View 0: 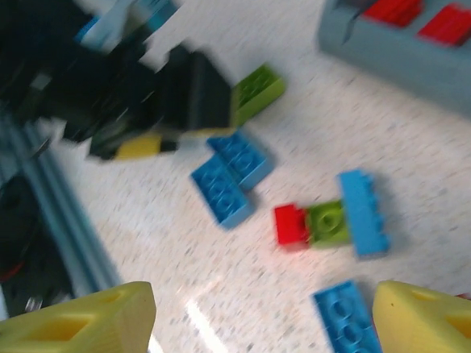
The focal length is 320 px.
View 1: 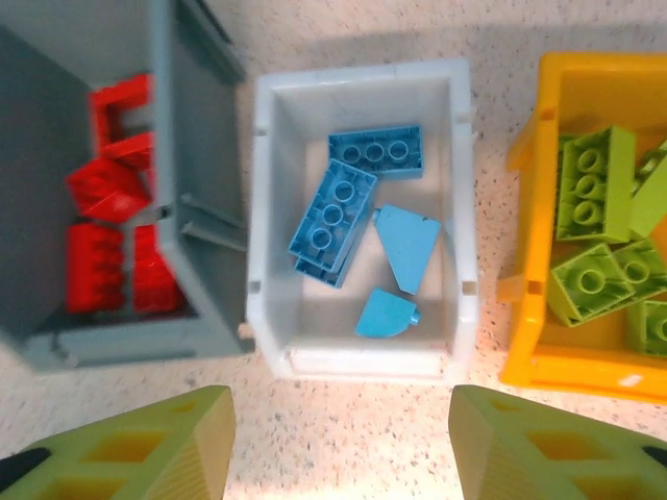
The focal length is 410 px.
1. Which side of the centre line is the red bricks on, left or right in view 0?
right
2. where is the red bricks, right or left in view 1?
left
